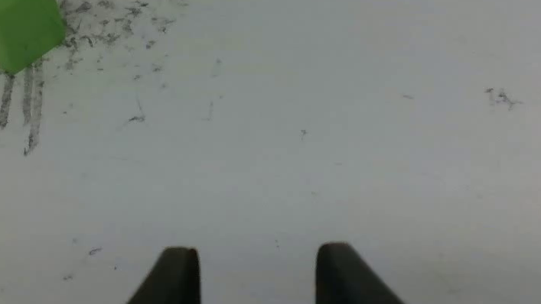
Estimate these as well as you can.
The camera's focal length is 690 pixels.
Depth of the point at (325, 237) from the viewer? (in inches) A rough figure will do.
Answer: Roughly 11 in.
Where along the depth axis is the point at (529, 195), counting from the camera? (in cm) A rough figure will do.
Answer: 28 cm, roughly.
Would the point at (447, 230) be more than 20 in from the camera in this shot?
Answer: No
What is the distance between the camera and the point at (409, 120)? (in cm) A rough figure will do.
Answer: Roughly 31 cm.
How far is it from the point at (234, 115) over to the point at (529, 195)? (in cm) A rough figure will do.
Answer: My estimate is 13 cm.
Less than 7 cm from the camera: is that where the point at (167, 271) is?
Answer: No
